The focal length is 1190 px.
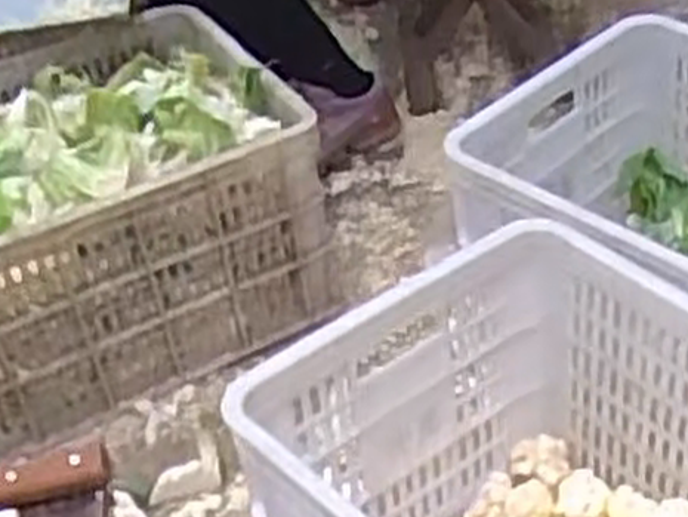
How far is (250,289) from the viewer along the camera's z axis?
142.0 centimetres

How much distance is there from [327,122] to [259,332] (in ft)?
1.37

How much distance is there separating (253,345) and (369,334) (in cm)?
46.6

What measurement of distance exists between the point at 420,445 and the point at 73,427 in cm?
45.7

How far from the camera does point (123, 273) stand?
1.32 metres

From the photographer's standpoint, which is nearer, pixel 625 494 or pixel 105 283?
pixel 625 494

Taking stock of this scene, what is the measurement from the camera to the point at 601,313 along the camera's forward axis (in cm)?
104.3

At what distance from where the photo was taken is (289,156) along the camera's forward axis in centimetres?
134.2

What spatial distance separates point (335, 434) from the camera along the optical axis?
3.379 feet

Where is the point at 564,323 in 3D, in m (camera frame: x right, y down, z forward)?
(0.204, 0.060, 1.092)

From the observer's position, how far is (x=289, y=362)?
94.9 cm

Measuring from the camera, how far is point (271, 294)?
1.44 m

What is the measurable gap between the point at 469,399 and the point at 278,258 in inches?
14.95

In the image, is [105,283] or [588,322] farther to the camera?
[105,283]

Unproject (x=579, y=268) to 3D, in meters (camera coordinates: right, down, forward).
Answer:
(0.207, 0.009, 1.037)

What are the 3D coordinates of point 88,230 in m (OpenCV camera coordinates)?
(-0.254, -0.028, 1.271)

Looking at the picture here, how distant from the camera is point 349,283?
1.54 m

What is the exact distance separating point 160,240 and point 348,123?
1.711ft

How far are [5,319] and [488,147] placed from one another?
0.52m

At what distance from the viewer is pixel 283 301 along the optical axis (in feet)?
4.78
